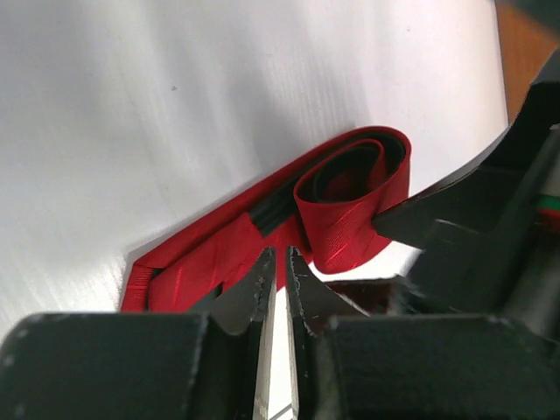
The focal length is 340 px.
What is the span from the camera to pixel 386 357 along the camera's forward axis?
0.103ft

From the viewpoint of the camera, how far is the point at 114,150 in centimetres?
15.1

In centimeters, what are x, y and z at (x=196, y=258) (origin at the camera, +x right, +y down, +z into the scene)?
(-4.2, 2.5, 17.2)

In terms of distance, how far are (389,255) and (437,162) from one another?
0.293 feet

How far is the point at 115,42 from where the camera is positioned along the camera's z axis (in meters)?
0.142

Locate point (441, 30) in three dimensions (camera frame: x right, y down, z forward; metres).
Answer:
(0.119, -0.132, 0.253)

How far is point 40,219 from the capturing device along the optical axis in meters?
0.142

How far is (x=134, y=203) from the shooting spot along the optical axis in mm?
162

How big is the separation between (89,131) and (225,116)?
0.063 m

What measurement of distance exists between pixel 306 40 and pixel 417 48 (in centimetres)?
10.0

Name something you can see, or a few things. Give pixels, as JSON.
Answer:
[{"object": "red tie", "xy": [350, 211]}]

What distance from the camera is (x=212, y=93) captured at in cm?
16.9

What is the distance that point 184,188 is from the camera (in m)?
0.173

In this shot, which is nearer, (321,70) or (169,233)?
(169,233)

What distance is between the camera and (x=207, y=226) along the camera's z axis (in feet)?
0.582

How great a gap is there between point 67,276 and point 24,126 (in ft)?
0.216

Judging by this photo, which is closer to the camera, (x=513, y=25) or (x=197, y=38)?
(x=197, y=38)

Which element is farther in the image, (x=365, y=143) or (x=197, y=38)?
(x=365, y=143)
